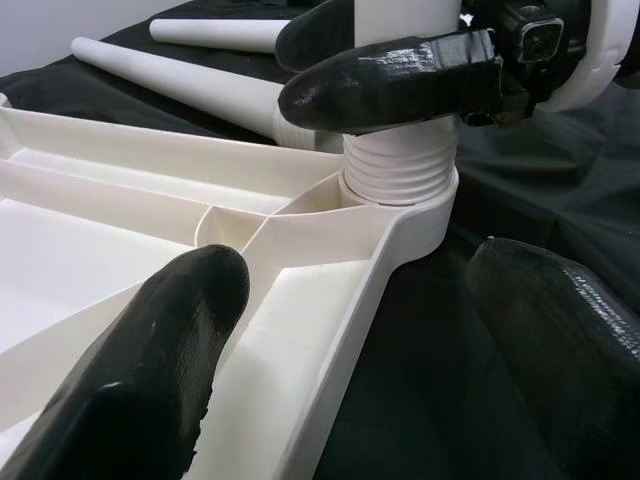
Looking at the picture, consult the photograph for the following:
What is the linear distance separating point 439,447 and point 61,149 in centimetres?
29.0

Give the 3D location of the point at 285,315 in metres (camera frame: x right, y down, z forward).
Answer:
(-0.016, 0.032, 0.170)

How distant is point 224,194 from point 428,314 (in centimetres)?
12.9

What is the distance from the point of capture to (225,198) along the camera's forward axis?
0.744 feet

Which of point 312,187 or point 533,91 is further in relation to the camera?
point 312,187

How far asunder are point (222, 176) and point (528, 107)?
6.09 inches

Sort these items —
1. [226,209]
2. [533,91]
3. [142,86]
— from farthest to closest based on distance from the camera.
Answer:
[142,86] > [226,209] > [533,91]

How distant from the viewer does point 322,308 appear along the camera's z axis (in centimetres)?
17.1

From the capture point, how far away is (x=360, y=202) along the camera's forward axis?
0.172m

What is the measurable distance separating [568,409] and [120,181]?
0.256m

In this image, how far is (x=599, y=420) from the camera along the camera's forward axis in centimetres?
6.0

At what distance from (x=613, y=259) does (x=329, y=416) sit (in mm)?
149

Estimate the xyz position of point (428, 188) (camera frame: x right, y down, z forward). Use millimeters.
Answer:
(43, -21, 163)

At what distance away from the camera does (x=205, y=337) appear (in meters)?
0.076

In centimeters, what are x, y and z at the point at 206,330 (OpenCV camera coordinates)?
(-2.2, 1.7, 7.7)

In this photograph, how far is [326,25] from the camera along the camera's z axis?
17.8 centimetres

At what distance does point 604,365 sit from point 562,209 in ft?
0.588

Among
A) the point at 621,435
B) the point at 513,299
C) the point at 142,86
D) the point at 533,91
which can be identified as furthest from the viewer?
the point at 142,86

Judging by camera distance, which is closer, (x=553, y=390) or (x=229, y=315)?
(x=553, y=390)

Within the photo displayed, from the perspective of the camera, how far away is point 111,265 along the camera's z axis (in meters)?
0.206

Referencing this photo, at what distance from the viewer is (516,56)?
12.2cm

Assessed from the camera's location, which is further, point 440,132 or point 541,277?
point 440,132

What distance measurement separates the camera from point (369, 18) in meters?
0.135
